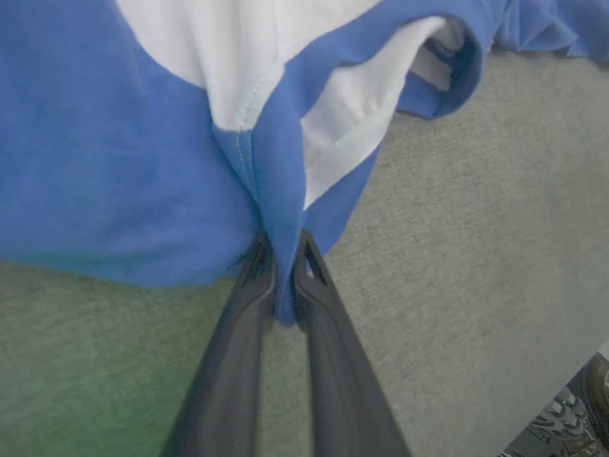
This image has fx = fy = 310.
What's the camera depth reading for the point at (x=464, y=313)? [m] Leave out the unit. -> 0.146
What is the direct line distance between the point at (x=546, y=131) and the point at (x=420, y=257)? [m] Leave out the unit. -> 0.123
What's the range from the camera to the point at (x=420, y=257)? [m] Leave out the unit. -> 0.141
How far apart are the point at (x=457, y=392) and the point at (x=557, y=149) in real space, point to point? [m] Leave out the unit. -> 0.151
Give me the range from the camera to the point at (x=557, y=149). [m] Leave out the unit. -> 0.189
